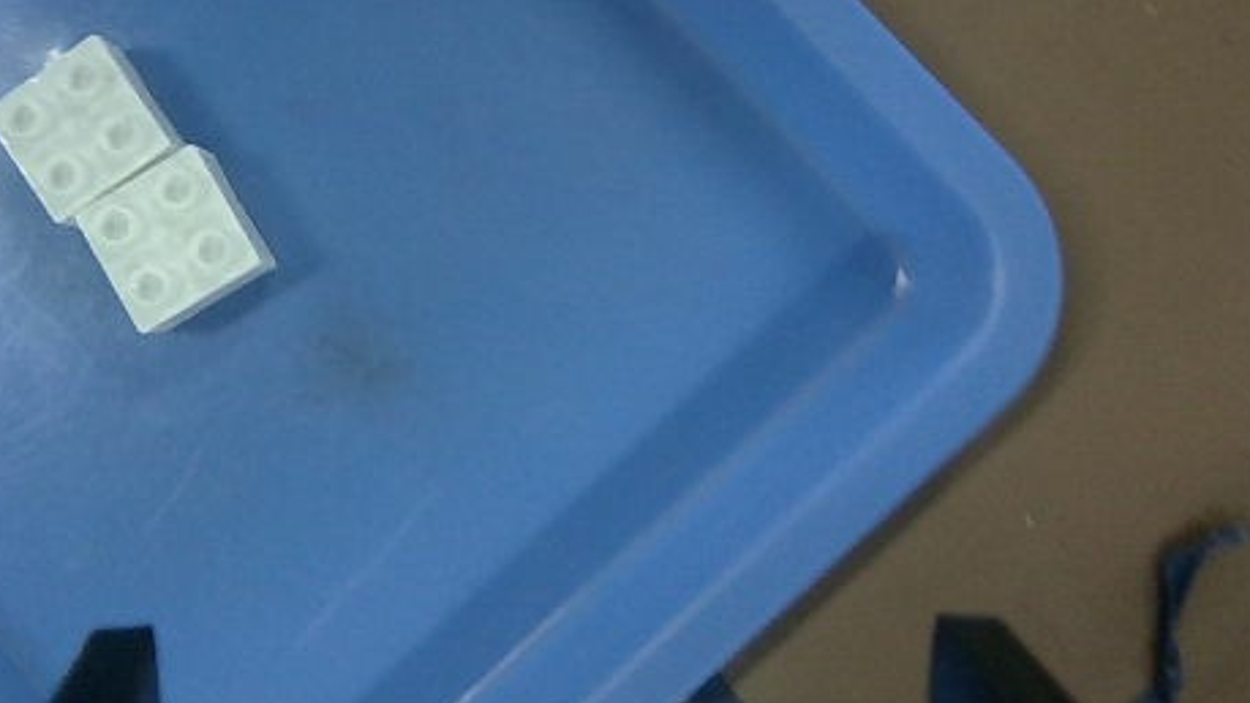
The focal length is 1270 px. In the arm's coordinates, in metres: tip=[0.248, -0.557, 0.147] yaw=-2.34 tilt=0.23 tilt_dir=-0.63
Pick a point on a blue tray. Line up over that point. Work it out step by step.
Blue tray: at (660, 276)
Spot straight below the gripper: (518, 504)
Offset right in the picture ≈ 0.035 m
Offset up in the picture ≈ 0.052 m
Picture right, in the arm's axes = (cos(yaw), sin(yaw)) = (cos(-2.34), sin(-2.34)) = (-0.696, -0.718)
Picture up, in the arm's axes = (-sin(yaw), cos(yaw)) = (0.718, -0.696)
Move = offset right × picture right + offset up × picture up = 0.035 × (-0.696, -0.718) + 0.052 × (0.718, -0.696) = (0.013, -0.061) m
Target = tip + move = (0.248, -0.557) + (0.013, -0.061) = (0.261, -0.618) m
Distance to move = √(0.013² + (-0.061)²) = 0.062 m
Already lined up (within 0.02 m)? 0.062 ≥ 0.02, so no
